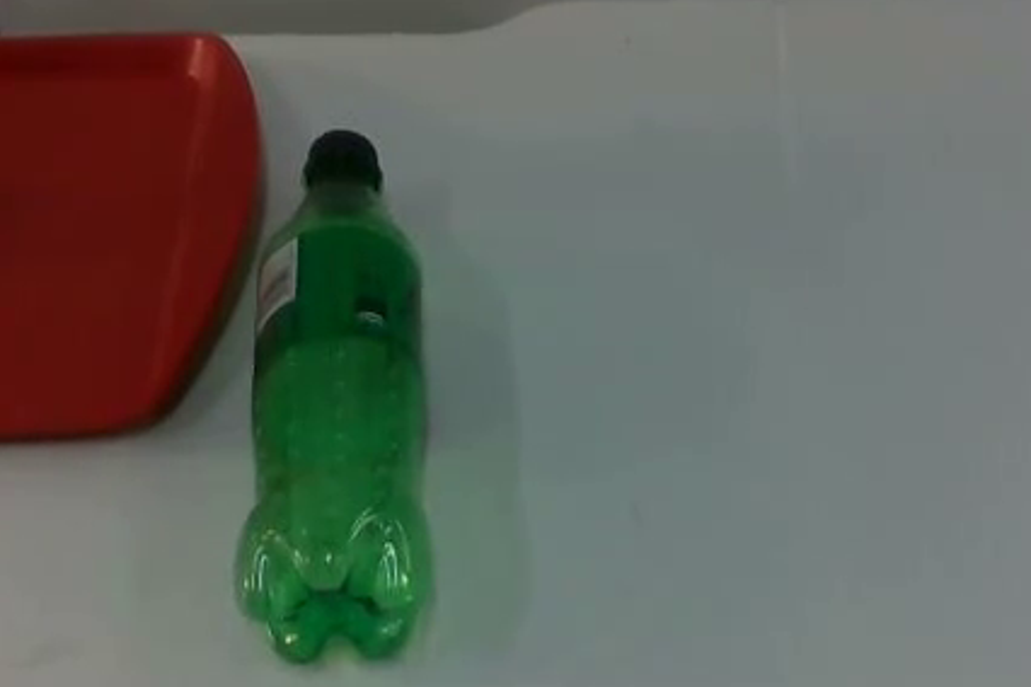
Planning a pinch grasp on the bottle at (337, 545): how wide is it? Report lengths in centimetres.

5.8

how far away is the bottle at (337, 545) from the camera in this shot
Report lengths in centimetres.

45.0

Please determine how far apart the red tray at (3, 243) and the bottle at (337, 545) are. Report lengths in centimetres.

26.4

